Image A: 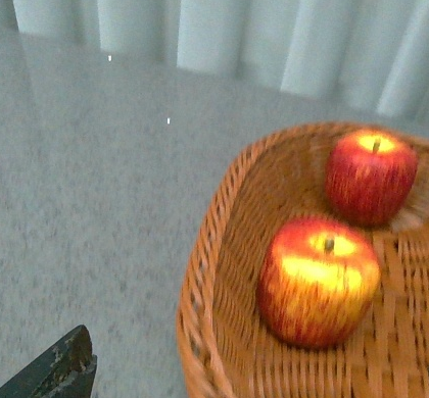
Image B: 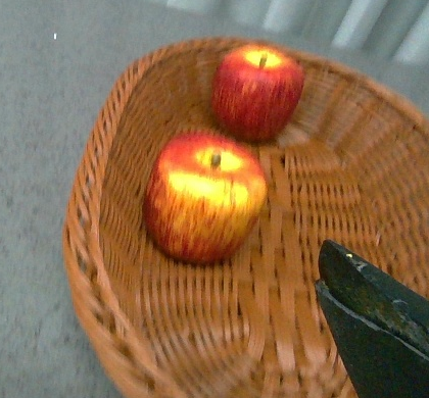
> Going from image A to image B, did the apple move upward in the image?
yes
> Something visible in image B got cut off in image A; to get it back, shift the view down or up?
down
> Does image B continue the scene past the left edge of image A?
no
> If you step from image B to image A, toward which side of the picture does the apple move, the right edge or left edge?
right edge
